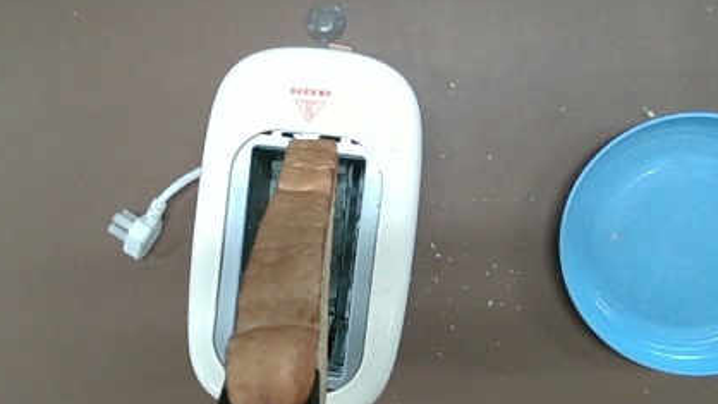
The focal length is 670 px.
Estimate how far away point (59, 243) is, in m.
0.567
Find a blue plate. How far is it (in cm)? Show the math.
Position in the image: (698, 232)
Opposite edges: (699, 114), (699, 373)
Size in pixels = 373 - 114 = 259 px
Actual size ≈ 19.7 cm
Depth = focal length · actual size / size in pixels = 670 · 19.7 / 259 = 51.0 cm
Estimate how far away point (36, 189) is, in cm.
56.8
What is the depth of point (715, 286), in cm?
51.0
